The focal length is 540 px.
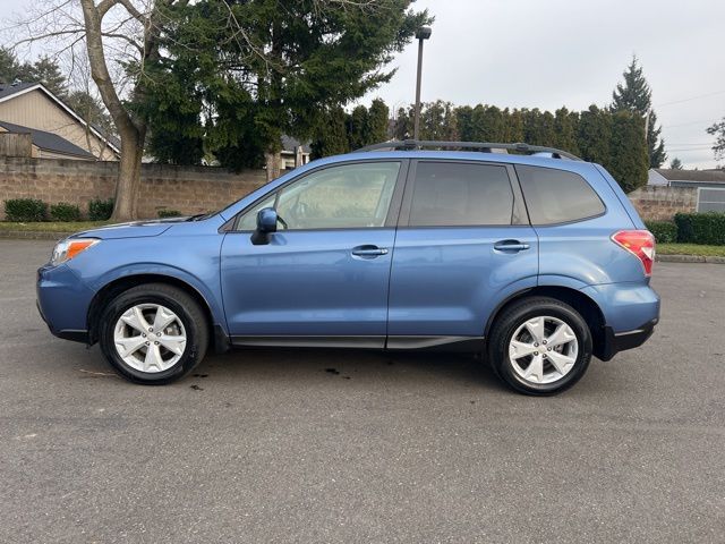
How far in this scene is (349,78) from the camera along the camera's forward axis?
13.7 m

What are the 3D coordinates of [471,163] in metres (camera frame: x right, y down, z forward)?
(0.83, -0.83, 4.15)

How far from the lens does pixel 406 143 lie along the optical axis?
4.31 meters

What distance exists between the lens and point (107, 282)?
12.9ft

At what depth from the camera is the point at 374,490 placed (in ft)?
9.15

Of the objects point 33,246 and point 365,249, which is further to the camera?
point 33,246

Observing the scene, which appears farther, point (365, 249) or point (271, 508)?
point (365, 249)

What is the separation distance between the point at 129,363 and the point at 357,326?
5.59 ft

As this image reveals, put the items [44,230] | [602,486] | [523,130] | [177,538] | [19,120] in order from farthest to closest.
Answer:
[19,120], [523,130], [44,230], [602,486], [177,538]

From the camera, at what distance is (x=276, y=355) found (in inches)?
193

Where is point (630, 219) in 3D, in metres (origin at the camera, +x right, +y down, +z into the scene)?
(1.98, -0.39, 4.02)

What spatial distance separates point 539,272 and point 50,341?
4408 mm

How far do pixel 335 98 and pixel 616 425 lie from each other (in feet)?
40.5

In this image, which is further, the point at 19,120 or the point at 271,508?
the point at 19,120

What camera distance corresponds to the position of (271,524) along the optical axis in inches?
98.3

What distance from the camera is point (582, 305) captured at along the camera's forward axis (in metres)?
4.10

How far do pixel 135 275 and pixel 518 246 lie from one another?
2788 mm

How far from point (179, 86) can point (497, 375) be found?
38.6 ft

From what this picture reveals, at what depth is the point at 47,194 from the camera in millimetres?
16859

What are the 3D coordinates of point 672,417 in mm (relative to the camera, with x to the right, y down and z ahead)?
(2144, 1007, 3764)

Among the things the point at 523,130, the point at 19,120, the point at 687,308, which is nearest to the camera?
the point at 687,308

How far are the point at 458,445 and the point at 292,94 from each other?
1169 centimetres

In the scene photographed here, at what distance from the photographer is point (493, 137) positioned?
737 inches
